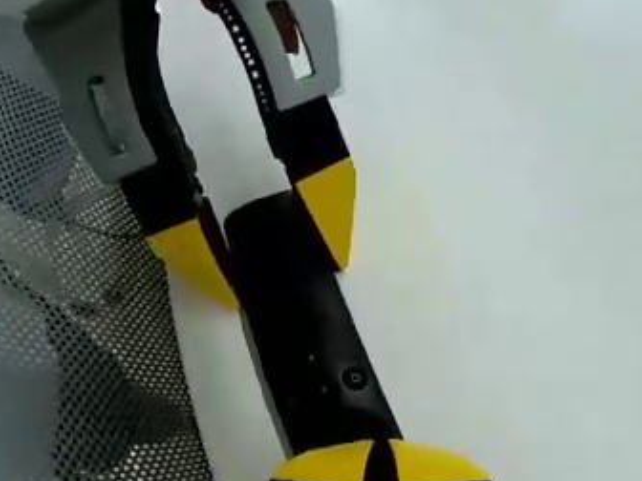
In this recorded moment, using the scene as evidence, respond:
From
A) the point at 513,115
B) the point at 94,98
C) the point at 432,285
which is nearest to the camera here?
the point at 94,98

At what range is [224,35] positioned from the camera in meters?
0.27

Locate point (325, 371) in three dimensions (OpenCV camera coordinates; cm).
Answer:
(0.1, 4.7, 13.9)

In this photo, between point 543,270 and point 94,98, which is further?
point 543,270

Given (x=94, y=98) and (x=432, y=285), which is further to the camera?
(x=432, y=285)

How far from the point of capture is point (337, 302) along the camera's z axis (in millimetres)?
154

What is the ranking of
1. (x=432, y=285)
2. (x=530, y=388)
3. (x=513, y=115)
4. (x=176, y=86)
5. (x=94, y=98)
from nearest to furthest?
(x=94, y=98) < (x=530, y=388) < (x=432, y=285) < (x=513, y=115) < (x=176, y=86)

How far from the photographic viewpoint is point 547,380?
13.5cm

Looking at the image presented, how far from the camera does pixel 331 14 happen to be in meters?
0.11

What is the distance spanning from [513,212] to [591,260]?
0.145 feet

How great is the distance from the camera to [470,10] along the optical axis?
24.9cm

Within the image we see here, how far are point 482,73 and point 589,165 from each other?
86 millimetres

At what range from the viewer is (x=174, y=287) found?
6.93 inches

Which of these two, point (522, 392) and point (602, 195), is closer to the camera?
point (522, 392)

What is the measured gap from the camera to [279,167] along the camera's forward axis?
0.20 meters

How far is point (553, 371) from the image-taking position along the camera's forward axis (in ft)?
0.45

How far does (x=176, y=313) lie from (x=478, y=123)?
179 mm

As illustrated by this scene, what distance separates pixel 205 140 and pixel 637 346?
242mm

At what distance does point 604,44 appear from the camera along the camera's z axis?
21.9 centimetres

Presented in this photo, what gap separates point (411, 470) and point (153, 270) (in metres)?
0.15

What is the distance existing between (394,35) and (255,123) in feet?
0.38

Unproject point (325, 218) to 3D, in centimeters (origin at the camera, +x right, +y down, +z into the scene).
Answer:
(0.2, -0.8, 14.5)

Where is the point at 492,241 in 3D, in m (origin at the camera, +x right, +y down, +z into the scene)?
(0.075, 0.000, 0.167)
